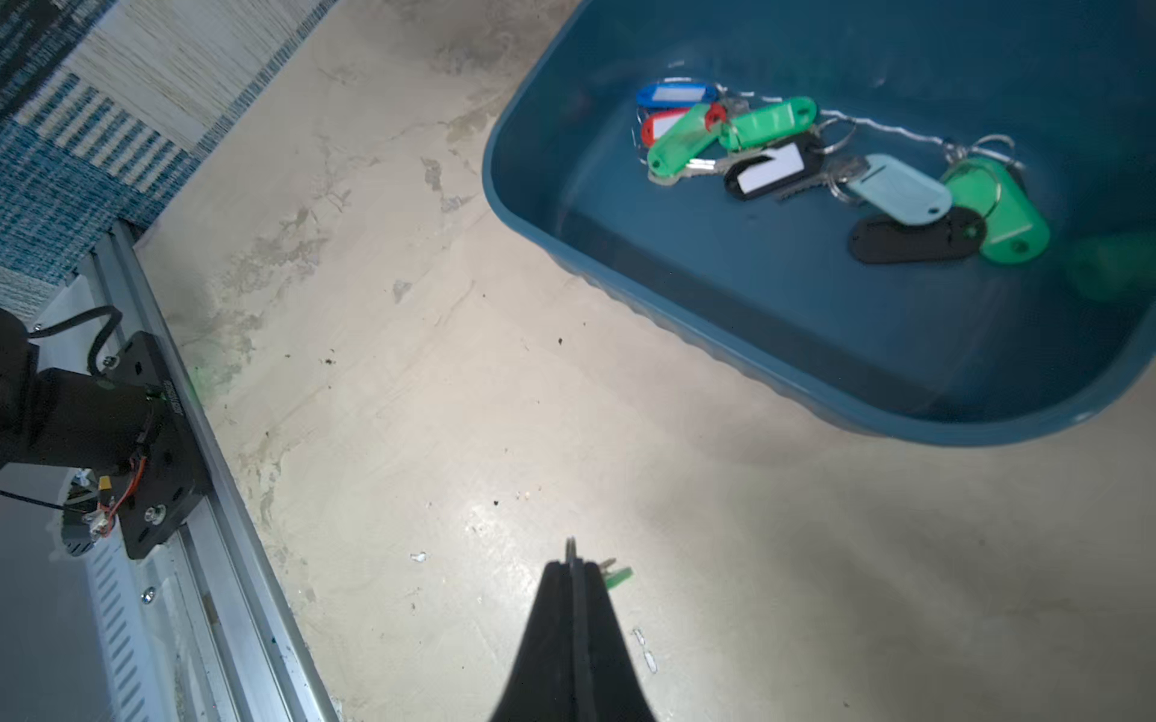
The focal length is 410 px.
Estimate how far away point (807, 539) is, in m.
0.169
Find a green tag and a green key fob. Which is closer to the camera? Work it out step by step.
Green tag: at (688, 136), depth ≈ 24.0 cm
Green key fob: at (981, 184), depth ≈ 17.9 cm
Compare the depths: 17.9 < 24.0
Answer: green key fob
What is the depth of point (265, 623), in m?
0.247
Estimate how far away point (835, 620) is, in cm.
15.9
